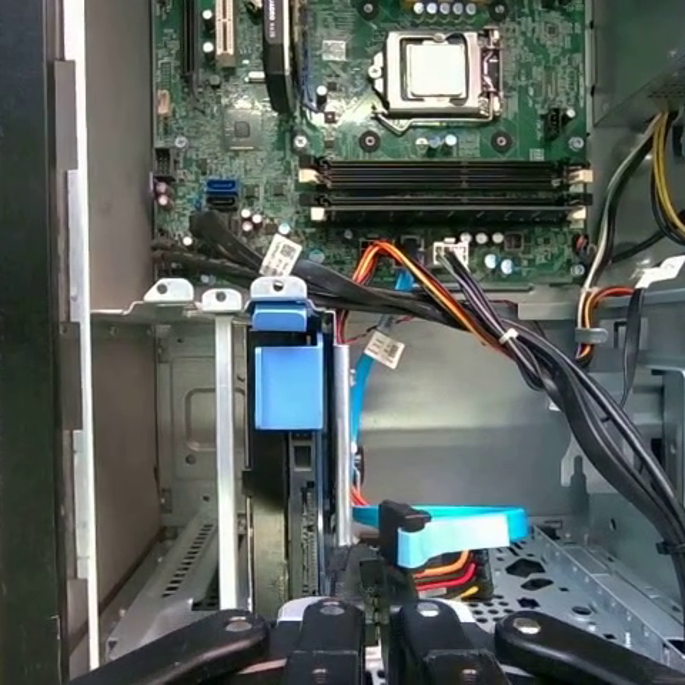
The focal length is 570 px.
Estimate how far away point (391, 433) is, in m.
0.338
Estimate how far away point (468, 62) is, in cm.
31.4
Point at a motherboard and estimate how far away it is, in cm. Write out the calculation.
Position in the image: (340, 124)
Opposite edges: (154, 144), (585, 144)
Size in pixels = 585 − 154 = 431 px
Real size ≈ 24.3 cm
Distance from the camera = focal length × real size / size in pixels = 570 × 24.3 / 431 = 32.1 cm
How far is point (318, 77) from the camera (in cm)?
31.4
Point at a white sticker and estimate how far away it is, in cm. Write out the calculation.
Position in the image: (387, 350)
Opposite edges: (368, 341), (400, 358)
Size in pixels = √((400 − 368)² + (358 − 341)²) = 36 px
Real size ≈ 1.8 cm
Distance from the camera = focal length × real size / size in pixels = 570 × 1.8 / 36 = 28.5 cm
